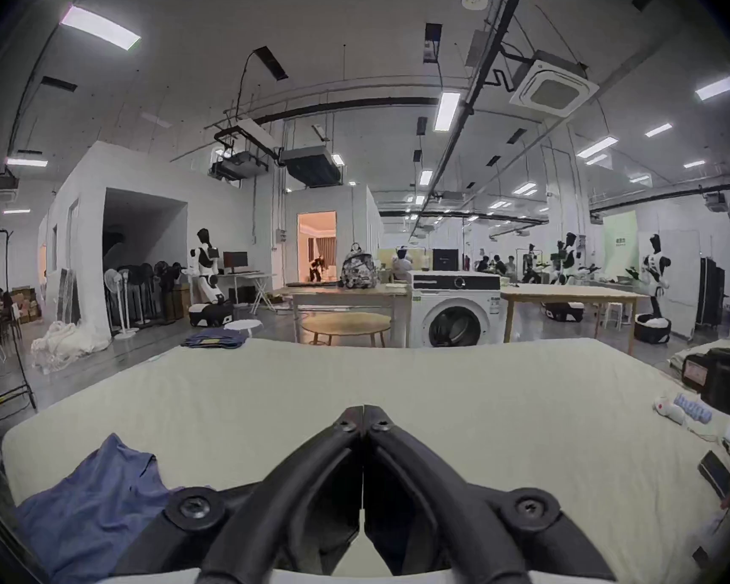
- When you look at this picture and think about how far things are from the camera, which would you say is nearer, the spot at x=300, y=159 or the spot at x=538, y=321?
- the spot at x=538, y=321
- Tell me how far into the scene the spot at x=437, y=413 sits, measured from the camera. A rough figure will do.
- 51 centimeters
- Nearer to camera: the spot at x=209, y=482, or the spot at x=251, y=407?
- the spot at x=209, y=482
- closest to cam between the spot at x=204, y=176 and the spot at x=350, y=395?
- the spot at x=350, y=395
